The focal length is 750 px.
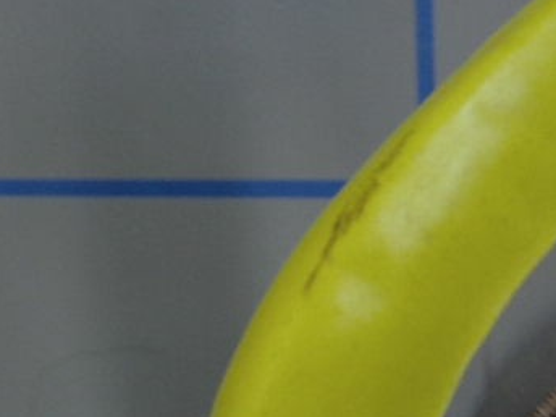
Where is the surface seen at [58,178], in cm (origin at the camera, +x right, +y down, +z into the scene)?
(-12.7, -1.7, 42.6)

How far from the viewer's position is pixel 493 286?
0.12m

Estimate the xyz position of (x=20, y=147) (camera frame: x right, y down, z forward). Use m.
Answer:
(-0.151, -0.035, 0.426)

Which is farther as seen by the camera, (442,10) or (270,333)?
(442,10)

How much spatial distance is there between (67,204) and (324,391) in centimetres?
33.9

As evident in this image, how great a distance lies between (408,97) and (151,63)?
14.7 centimetres

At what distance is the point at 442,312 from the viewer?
0.12 meters

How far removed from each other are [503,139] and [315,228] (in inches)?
1.27

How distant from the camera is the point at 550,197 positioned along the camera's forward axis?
11.7 cm

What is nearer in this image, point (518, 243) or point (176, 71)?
point (518, 243)

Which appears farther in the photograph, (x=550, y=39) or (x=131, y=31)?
(x=131, y=31)

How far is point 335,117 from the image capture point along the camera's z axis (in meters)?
0.42

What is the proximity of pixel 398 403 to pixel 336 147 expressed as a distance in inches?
12.29

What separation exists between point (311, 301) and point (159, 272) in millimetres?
321

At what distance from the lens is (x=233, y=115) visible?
1.387 feet

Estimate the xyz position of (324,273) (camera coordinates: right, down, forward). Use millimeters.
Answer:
(7, 10, 116)

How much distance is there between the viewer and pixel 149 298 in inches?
16.85

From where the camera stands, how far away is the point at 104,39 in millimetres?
422

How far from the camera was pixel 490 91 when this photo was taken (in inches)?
4.61

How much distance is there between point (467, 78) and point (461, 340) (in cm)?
4.1

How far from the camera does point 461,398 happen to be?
0.43 meters
